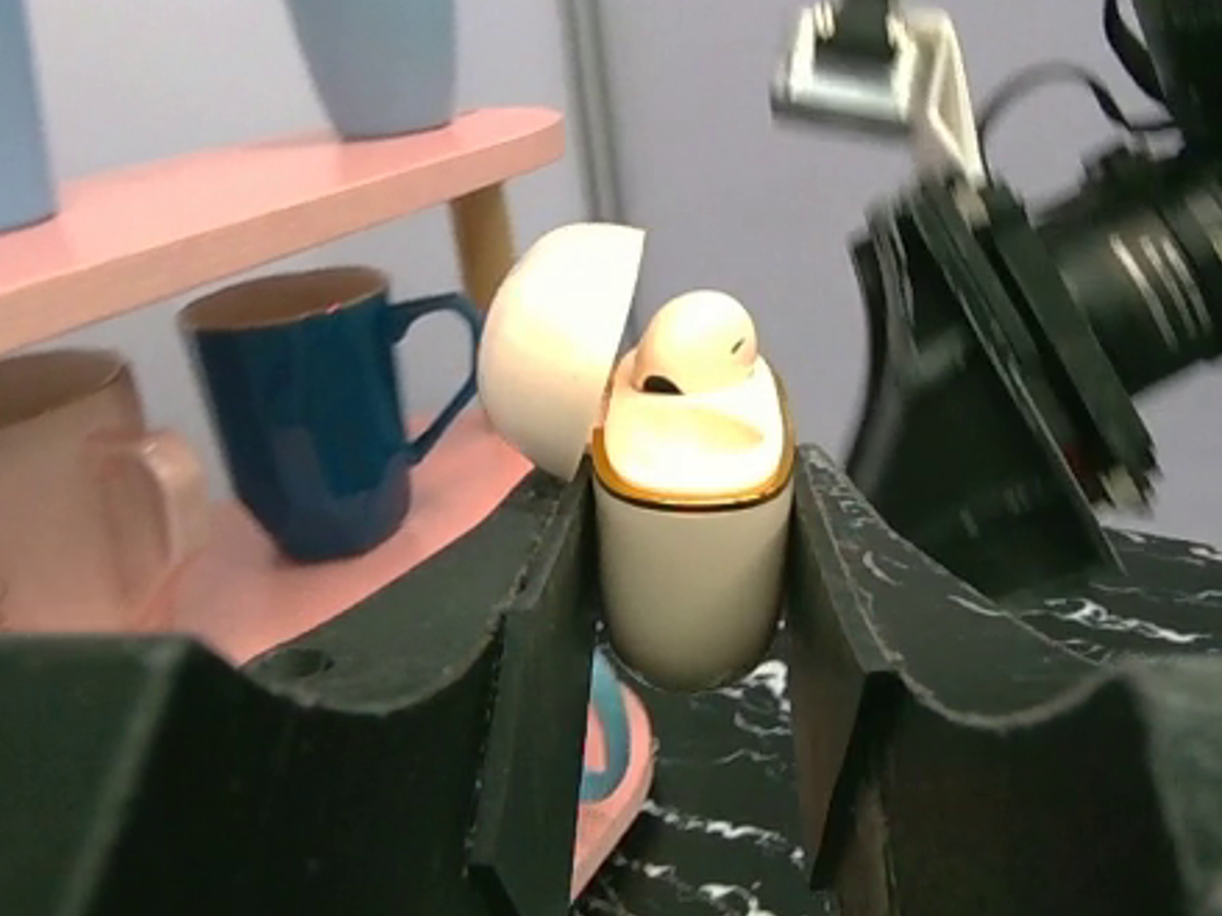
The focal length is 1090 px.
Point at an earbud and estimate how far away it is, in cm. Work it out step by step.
Location: (702, 346)
Edges: (641, 342), (755, 342)
Apparent span = 755 - 641 = 114 px
Physical span ≈ 1.4 cm
Depth = focal length * physical span / apparent span = 1090 * 1.4 / 114 = 13.4 cm
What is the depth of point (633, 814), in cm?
54.8
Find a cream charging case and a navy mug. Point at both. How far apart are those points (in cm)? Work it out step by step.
Cream charging case: at (694, 471), depth ≈ 11.3 cm
Navy mug: at (293, 349), depth ≈ 42.3 cm
Gap across the image ≈ 15.9 cm
Depth gap = 42.3 - 11.3 = 31.0 cm
Straight-line distance = sqrt(gap across the image^2 + depth gap^2) = sqrt(15.9^2 + 31.0^2) = 34.8 cm
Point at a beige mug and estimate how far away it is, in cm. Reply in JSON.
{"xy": [40, 513], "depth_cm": 34.3}
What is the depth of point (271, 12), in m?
0.736
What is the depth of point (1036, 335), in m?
0.261
